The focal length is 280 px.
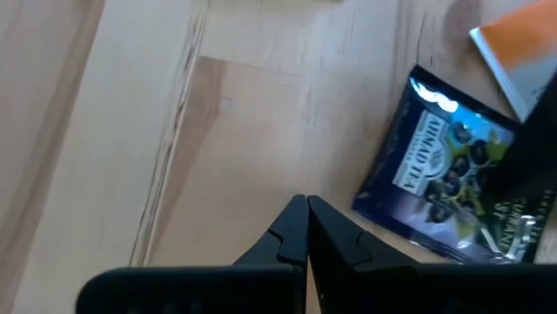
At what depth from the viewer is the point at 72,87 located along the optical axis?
0.111m

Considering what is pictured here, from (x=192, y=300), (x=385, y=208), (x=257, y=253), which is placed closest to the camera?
(x=192, y=300)

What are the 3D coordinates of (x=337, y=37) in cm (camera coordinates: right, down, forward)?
(2.2, -5.0, 11.6)

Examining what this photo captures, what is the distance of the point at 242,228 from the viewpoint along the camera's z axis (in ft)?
0.343

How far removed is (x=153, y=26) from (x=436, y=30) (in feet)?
0.390

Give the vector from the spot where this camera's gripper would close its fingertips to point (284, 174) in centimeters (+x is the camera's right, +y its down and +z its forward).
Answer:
(-1.1, -1.2, -0.2)

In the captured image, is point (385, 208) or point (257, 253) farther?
point (385, 208)

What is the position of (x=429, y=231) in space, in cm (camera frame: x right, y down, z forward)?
(5.3, 2.7, 10.2)

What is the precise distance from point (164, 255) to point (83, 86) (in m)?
0.073

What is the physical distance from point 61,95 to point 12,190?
4.0 centimetres

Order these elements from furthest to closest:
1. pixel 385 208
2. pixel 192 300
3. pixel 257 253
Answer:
pixel 385 208 > pixel 257 253 > pixel 192 300

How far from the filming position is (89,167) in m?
0.107

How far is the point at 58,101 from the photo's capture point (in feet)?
0.360

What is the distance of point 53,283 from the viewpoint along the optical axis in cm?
10.2

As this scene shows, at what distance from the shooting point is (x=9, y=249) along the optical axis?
103 mm

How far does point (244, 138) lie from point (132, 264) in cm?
6.3

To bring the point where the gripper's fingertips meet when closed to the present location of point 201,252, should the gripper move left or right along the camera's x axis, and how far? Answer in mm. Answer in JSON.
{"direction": "left", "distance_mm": 42}

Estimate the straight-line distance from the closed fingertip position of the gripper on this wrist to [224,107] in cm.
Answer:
5.1

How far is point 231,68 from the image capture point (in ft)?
0.367

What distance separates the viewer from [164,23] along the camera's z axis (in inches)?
4.55

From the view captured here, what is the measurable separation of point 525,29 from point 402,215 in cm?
9.4

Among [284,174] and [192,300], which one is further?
[284,174]

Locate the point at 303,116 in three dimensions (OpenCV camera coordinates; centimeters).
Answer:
(0.7, -1.6, 11.1)

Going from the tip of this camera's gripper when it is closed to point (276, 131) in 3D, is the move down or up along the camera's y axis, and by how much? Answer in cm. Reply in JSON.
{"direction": "up", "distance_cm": 2.9}

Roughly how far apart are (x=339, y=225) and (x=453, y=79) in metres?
0.084

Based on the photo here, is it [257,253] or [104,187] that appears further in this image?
[104,187]

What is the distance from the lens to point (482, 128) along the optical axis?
0.352 feet
